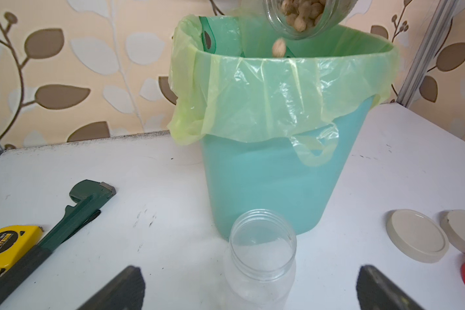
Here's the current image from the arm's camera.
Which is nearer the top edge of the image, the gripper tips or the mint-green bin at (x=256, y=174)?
the mint-green bin at (x=256, y=174)
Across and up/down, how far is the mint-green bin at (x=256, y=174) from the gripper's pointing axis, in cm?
right by 0.7 cm, down by 3.6 cm
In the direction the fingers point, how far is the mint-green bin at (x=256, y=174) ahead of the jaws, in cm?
13.5 cm
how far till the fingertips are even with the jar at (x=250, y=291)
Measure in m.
0.056 m
